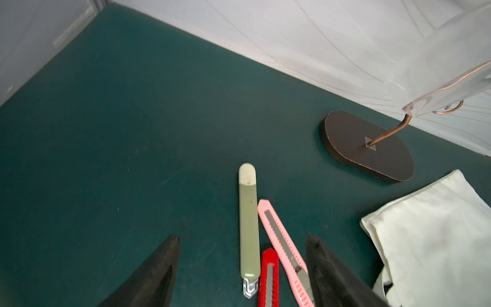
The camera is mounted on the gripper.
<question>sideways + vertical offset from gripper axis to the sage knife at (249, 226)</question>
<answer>Right: 0.9 centimetres, down: 11.1 centimetres</answer>
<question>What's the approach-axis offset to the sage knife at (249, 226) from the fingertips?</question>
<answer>Approximately 10.9 centimetres</answer>
